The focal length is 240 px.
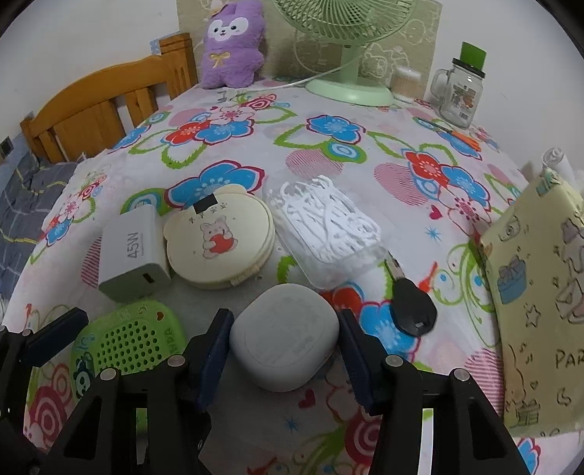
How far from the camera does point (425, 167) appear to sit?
0.235m

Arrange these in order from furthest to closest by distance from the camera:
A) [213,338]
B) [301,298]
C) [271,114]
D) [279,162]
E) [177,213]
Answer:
[271,114]
[279,162]
[177,213]
[301,298]
[213,338]

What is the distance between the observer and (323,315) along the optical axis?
105mm

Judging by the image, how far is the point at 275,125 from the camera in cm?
27.7

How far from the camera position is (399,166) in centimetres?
22.9

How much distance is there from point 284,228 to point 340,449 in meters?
0.137

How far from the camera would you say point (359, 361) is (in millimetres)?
77

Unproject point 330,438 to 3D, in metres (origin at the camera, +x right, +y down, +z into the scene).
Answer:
(0.020, 0.098, 0.085)

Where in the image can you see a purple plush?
(232, 43)

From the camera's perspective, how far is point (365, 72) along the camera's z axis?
0.441 m

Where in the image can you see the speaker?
[128, 338]

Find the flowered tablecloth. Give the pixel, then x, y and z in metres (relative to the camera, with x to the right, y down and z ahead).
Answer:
[364, 175], at (0.068, -0.059, 0.213)

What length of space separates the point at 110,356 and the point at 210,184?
15.9cm

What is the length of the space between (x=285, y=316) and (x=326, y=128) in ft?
0.818

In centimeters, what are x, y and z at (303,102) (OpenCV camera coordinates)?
(2.0, -21.7, 34.1)

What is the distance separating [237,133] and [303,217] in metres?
0.170

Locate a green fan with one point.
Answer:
(344, 40)

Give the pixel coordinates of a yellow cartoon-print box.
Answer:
(545, 299)

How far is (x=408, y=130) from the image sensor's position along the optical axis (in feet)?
0.987

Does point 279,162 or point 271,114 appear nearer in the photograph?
point 279,162

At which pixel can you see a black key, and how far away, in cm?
(413, 307), 12.8 cm

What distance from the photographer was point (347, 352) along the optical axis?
92mm

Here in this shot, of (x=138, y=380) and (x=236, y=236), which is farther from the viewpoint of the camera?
(x=236, y=236)
